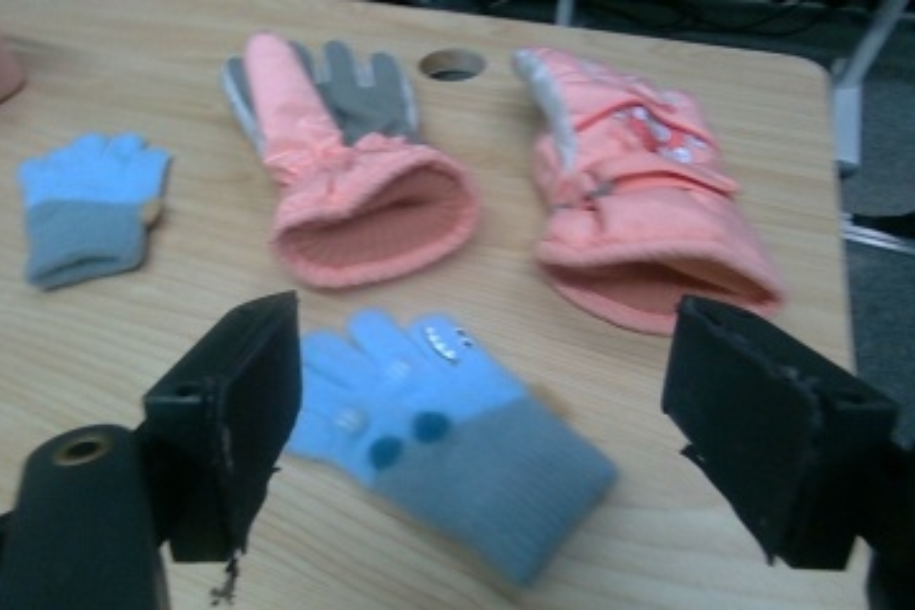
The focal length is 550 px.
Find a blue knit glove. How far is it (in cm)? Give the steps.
Pixel: (95, 184)
Edges: (26, 215), (161, 204)
Size in pixels = √((161 − 26)² + (215 − 204)²) = 135 px
Real size ≈ 7.3 cm
Distance = focal length × real size / size in pixels = 550 × 7.3 / 135 = 29.7 cm
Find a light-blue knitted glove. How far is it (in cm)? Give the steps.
Pixel: (420, 415)
Edges: (403, 506), (490, 353)
Size in pixels = √((490 − 403)² + (506 − 353)²) = 176 px
Real size ≈ 7.1 cm
Distance = focal length × real size / size in pixels = 550 × 7.1 / 176 = 22.2 cm
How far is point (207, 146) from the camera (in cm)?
35.5
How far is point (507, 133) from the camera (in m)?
0.347
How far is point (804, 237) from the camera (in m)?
0.277
